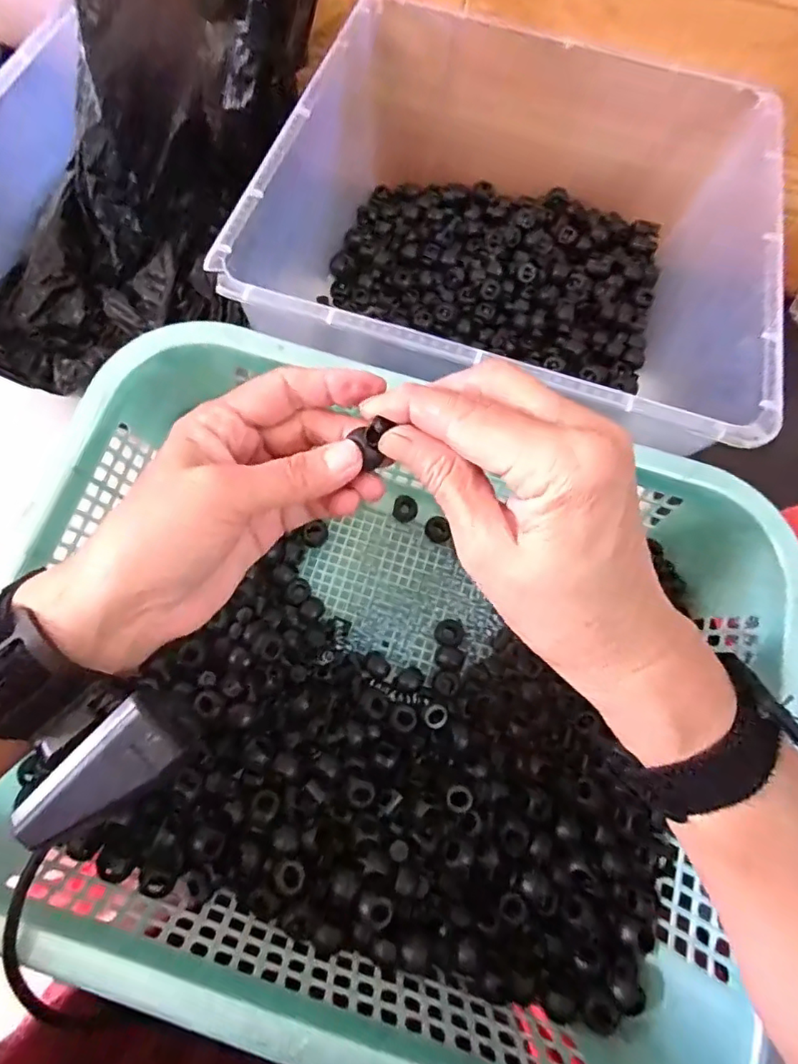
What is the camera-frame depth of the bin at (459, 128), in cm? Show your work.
Edge pixels: (209, 248), (784, 414)
Physical size parallel to the image plane ≈ 42.2 cm
Size in the image = √((784 − 209)² + (414 − 248)²) = 598 px
Focal length ≈ 560 px
Distance from the camera = focal length × physical size / size in the image = 560 × 42.2 / 598 = 39.5 cm
